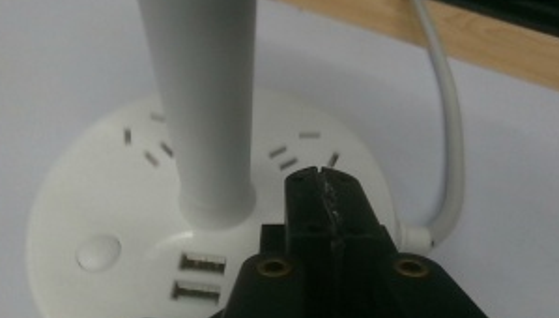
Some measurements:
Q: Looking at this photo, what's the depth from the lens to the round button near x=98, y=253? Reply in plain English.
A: The camera sees the round button near x=98, y=253 at a depth of 12cm.
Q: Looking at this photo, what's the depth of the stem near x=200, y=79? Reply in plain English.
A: The camera sees the stem near x=200, y=79 at a depth of 8cm.
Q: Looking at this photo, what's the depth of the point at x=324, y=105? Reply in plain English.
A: The camera sees the point at x=324, y=105 at a depth of 21cm.
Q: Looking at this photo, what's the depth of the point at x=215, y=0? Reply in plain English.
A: The camera sees the point at x=215, y=0 at a depth of 7cm.
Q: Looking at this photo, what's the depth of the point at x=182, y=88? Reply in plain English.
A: The camera sees the point at x=182, y=88 at a depth of 9cm.
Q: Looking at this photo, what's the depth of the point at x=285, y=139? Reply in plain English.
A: The camera sees the point at x=285, y=139 at a depth of 15cm.
